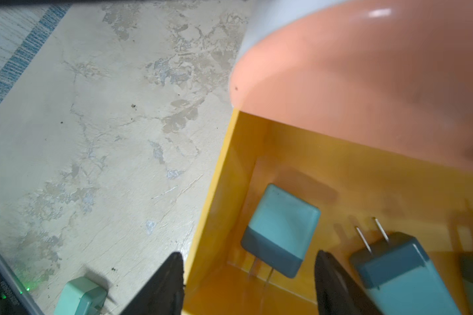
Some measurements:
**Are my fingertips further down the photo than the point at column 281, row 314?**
no

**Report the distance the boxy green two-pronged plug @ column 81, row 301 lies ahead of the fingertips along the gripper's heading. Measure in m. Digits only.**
0.096

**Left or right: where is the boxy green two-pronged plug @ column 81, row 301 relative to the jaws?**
left

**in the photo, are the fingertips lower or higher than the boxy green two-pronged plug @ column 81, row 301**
higher

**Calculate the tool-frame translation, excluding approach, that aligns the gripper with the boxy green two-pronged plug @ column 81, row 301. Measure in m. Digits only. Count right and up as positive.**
[-0.208, -0.196]

